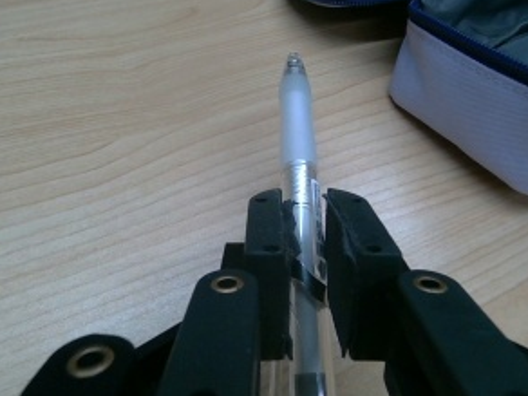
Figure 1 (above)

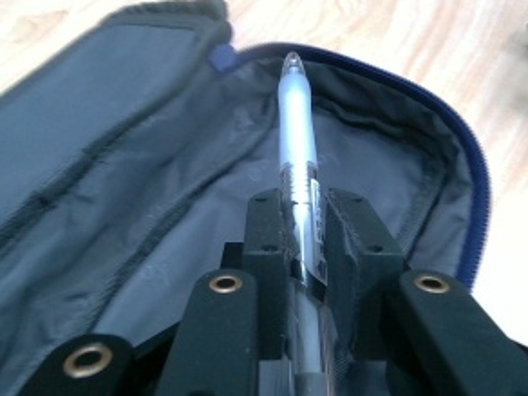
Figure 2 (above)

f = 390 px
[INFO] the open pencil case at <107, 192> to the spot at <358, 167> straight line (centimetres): 11.0
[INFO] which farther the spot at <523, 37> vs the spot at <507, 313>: spot at <523, 37>
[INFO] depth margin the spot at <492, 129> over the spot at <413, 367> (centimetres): 15.0
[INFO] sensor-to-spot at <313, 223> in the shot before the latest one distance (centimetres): 10.2
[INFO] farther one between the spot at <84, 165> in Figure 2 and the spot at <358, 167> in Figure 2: spot at <358, 167> in Figure 2
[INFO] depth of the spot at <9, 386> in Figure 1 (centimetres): 11.2
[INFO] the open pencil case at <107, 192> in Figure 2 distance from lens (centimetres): 15.1
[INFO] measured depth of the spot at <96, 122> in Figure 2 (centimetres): 15.4
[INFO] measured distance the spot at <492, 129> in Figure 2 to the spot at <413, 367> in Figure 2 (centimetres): 19.2
